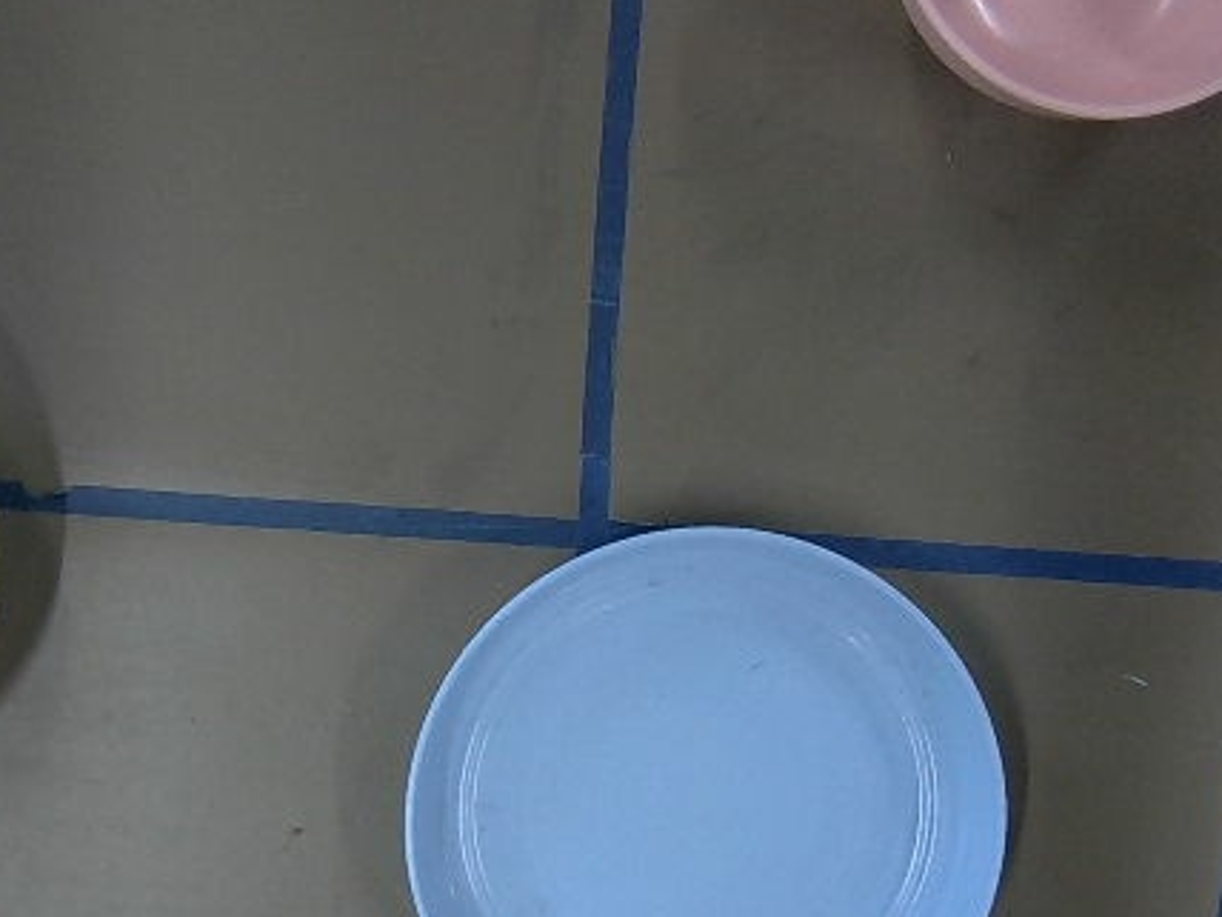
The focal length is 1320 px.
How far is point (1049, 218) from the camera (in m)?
0.444
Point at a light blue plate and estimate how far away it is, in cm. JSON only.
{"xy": [706, 809], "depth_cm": 46.3}
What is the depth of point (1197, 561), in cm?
45.9
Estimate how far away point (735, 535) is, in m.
0.432
